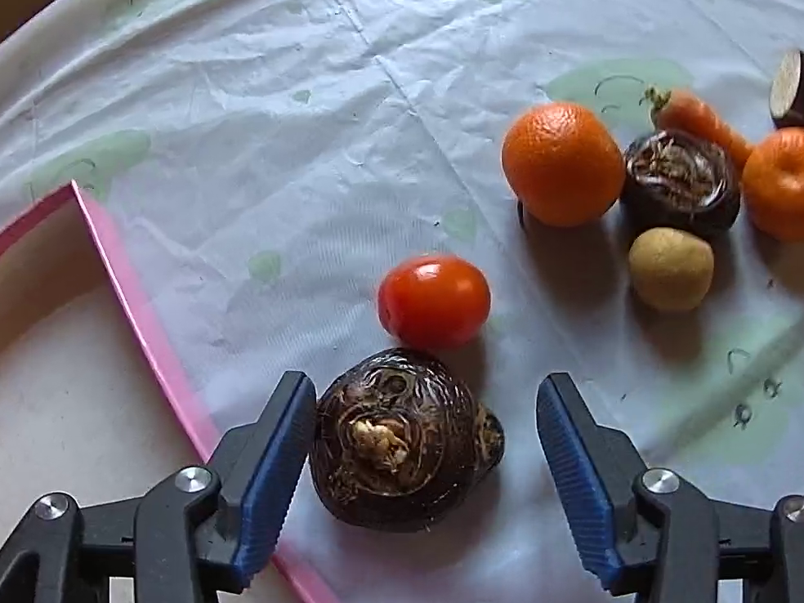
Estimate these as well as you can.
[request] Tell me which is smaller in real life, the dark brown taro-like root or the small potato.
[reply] small potato
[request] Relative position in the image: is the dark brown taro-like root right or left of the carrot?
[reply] left
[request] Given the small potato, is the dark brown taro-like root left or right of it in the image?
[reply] left
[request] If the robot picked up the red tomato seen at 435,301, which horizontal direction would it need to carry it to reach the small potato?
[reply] right
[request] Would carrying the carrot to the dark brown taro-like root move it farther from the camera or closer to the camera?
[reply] closer
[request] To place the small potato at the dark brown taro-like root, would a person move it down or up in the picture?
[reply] down
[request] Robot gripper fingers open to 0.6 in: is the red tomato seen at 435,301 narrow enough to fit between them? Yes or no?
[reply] No
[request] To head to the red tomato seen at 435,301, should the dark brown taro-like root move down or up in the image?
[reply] up
